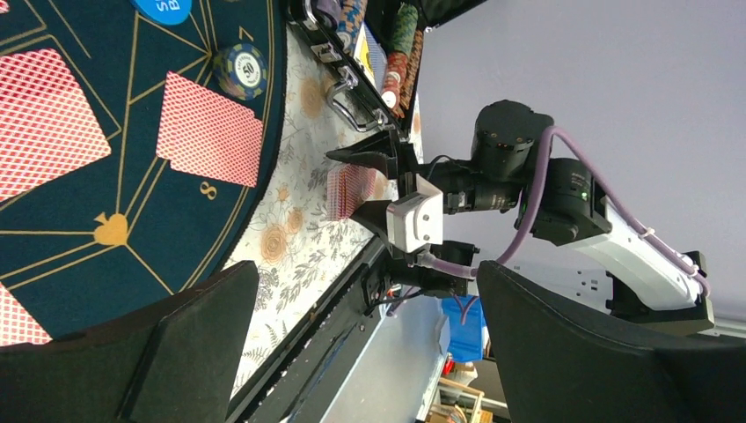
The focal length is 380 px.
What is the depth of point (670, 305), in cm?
44.8
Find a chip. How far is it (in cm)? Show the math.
Pixel: (239, 65)
Opposite edges: (218, 81), (266, 64)
Span in the image = √((266 - 218)² + (81 - 64)²) = 51 px
Actual span ≈ 4.4 cm
Distance = focal length · actual span / span in the image = 380 · 4.4 / 51 = 32.8 cm
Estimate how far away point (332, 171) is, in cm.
41.8
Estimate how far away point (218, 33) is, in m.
0.31
